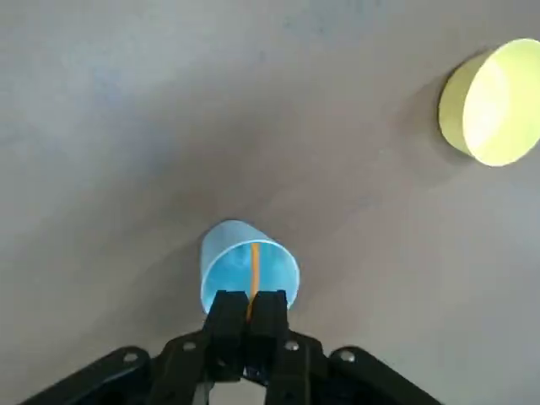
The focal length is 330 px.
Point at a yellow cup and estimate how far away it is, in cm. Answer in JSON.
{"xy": [494, 105], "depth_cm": 36.2}
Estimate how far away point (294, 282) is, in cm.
25.8
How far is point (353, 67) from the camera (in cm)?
30.2
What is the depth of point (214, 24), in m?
0.257
